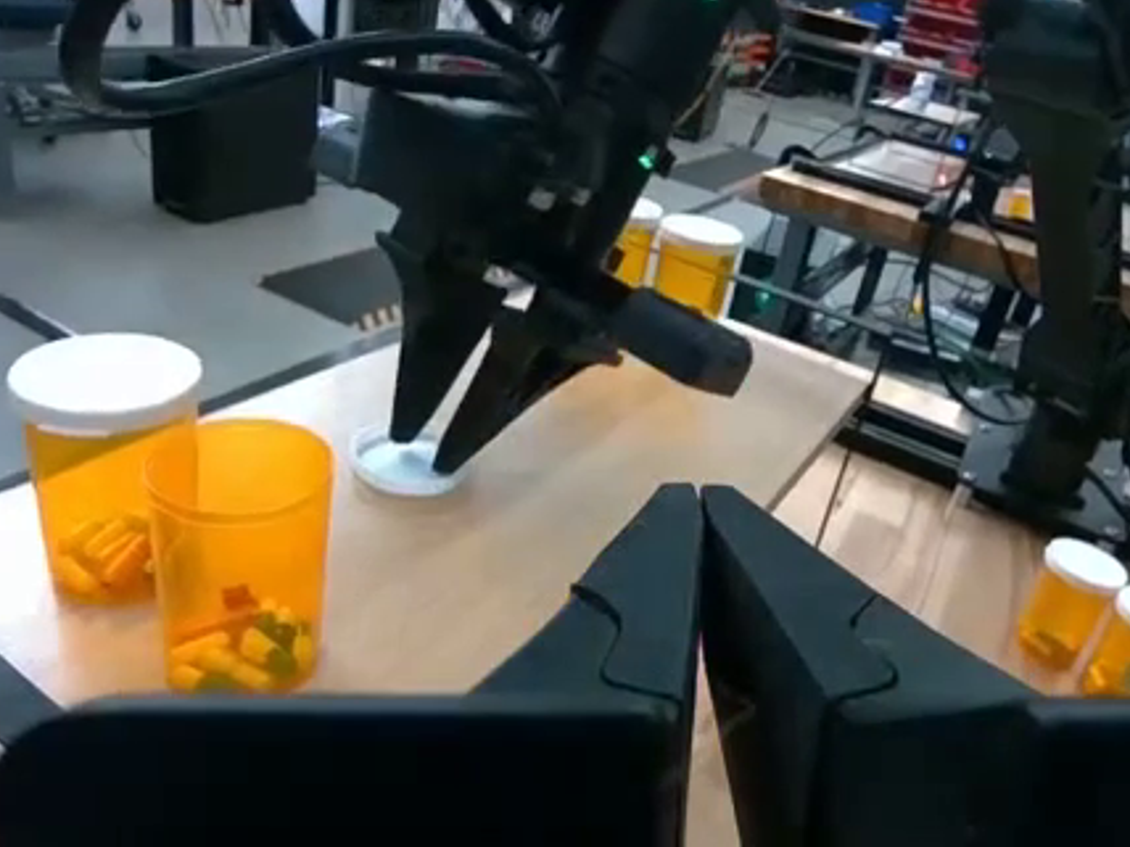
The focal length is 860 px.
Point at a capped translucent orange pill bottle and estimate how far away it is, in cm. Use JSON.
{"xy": [104, 463], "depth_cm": 21.8}
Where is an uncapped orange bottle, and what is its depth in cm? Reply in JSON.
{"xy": [238, 560], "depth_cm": 20.4}
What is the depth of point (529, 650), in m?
0.065
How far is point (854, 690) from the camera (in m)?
0.059
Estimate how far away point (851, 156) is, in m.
2.004
